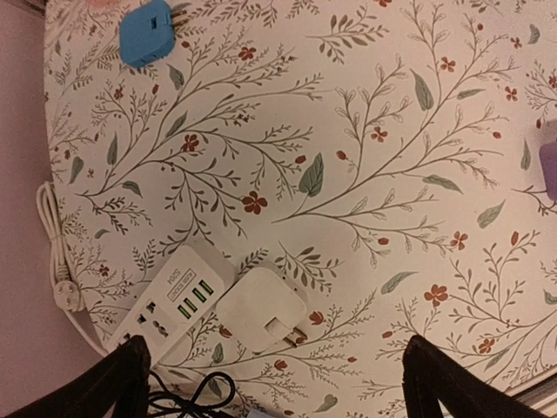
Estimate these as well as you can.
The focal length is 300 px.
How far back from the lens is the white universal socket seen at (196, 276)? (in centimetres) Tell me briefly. Estimated at 21.3 centimeters.
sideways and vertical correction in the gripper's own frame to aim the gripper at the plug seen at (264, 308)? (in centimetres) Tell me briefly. Shift 0.9 centimeters to the left and 7.7 centimeters down.
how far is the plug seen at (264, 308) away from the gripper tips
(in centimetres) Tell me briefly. 12.8 centimeters, roughly.
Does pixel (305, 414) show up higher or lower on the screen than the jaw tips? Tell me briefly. Pixel (305, 414) is lower in the image.
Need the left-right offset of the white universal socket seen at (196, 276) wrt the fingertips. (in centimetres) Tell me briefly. From here, 6.0 centimeters to the left.
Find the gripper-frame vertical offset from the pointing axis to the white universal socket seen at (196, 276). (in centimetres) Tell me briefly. It's 5.1 centimeters down.
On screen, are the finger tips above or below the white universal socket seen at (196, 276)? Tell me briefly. The finger tips appear below the white universal socket seen at (196, 276) in the photo.
